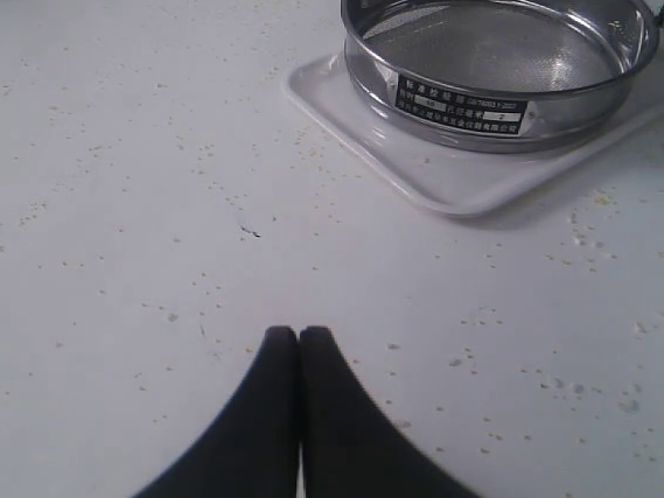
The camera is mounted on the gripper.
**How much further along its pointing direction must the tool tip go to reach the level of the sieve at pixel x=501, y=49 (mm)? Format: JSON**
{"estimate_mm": 344}

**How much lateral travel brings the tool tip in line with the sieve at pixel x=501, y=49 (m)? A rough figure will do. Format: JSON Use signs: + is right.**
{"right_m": 0.16}

